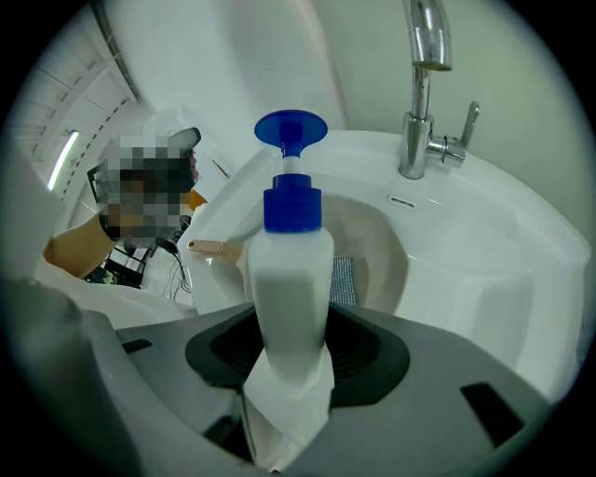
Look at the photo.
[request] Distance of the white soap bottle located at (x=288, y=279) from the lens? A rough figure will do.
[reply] Approx. 56 millimeters.
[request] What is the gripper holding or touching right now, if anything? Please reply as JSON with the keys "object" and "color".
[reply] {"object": "pump bottle", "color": "white with a blue pump top"}
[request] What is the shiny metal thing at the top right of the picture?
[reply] A chrome faucet
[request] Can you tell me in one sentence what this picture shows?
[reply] A gripper holds a white pump bottle with a blue top in front of a white sink with a chrome faucet, with a pixelated area and part of a person's arm off to the left.
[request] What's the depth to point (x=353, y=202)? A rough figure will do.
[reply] Approx. 290 millimeters.
